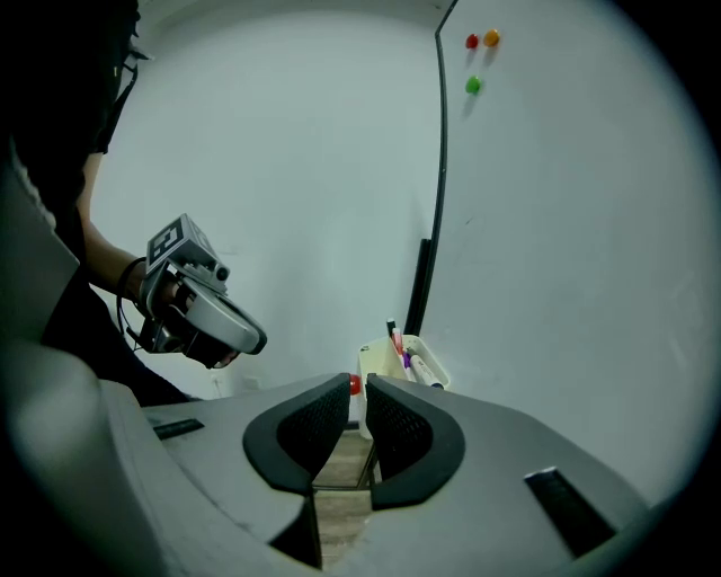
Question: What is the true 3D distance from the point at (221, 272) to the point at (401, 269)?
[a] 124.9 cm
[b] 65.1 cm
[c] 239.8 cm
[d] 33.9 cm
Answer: b

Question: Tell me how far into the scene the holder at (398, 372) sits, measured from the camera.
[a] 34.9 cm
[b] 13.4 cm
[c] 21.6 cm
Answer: c

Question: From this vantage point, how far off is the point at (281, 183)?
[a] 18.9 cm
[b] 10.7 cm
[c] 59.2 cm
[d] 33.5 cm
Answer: c

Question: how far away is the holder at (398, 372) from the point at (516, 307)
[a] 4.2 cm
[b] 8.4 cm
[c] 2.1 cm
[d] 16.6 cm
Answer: d

